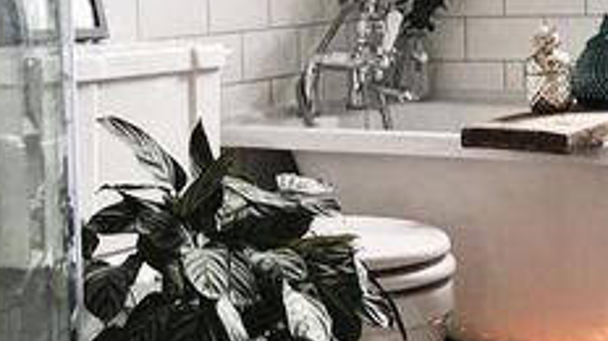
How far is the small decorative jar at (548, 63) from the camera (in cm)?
316.6
